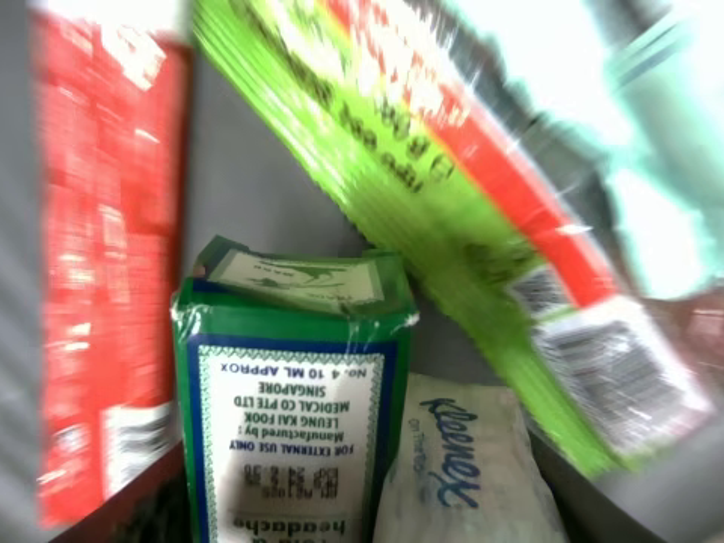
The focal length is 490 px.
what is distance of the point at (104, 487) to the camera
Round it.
12 centimetres.
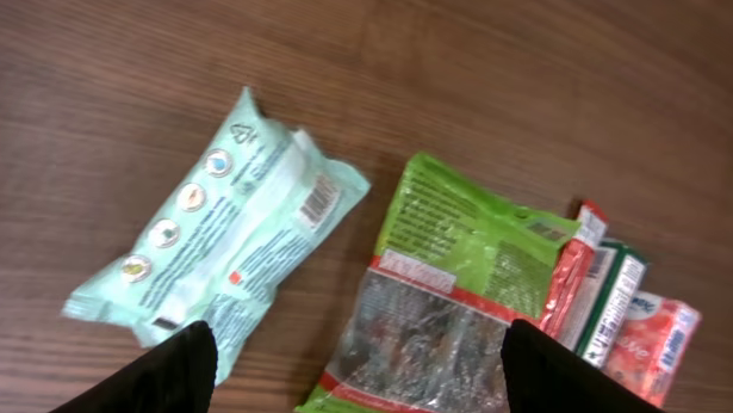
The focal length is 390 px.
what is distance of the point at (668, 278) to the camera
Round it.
34 centimetres.
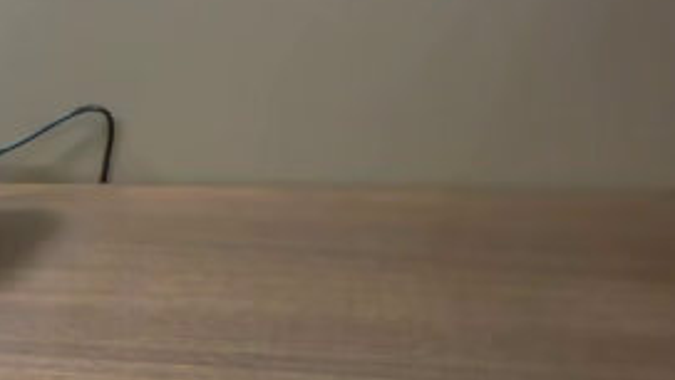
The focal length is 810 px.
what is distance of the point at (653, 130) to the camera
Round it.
63 centimetres.
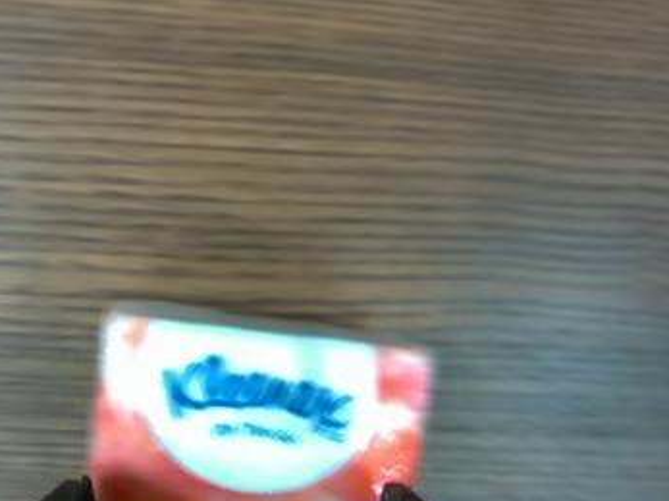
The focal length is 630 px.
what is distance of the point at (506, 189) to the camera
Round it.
14 centimetres.
